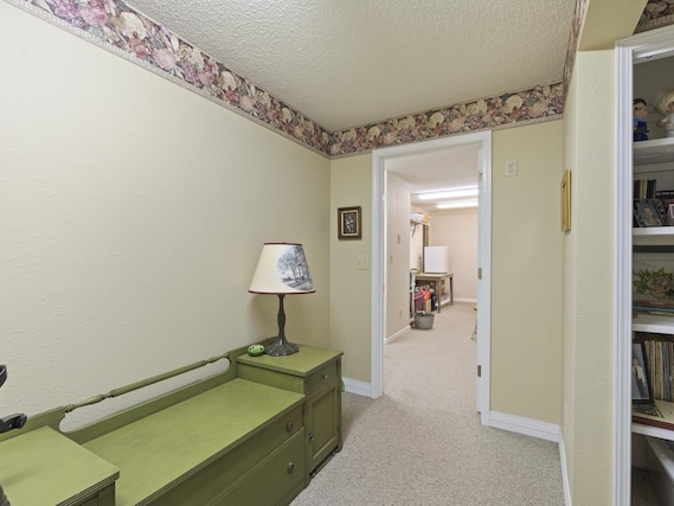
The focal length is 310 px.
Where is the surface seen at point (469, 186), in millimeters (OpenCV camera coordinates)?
(2154, -1067, 4857)

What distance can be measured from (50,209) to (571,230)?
214cm

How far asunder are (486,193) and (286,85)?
5.16 feet

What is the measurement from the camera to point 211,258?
1.79 meters

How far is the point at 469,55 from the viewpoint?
169cm

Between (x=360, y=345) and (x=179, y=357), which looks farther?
(x=360, y=345)

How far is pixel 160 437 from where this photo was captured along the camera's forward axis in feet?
4.22

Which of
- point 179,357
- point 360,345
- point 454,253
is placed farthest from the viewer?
point 454,253

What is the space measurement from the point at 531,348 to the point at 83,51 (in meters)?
2.86

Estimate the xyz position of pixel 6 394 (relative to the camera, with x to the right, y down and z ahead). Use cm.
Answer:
(-113, 48, 112)

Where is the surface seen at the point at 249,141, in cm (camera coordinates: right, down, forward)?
(-55, -71, 201)

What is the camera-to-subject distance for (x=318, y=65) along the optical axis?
1830mm

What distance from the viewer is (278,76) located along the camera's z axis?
195 centimetres

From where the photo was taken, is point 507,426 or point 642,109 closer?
point 642,109

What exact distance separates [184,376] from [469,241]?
6949 mm

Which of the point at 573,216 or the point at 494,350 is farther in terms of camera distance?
the point at 494,350

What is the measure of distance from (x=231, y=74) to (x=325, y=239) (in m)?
1.41

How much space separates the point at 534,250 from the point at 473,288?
5596 mm

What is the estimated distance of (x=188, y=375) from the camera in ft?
5.48

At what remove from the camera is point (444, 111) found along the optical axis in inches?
91.7

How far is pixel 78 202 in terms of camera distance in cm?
130

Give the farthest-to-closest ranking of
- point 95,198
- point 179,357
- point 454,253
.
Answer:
1. point 454,253
2. point 179,357
3. point 95,198

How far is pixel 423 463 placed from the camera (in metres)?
1.80
